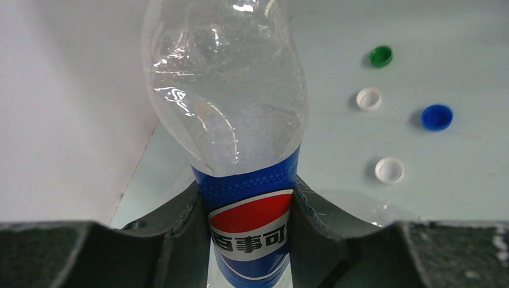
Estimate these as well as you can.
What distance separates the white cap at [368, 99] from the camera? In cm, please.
35.9 cm
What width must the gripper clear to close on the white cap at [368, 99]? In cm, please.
3.2 cm
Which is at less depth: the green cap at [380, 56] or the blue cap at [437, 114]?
the blue cap
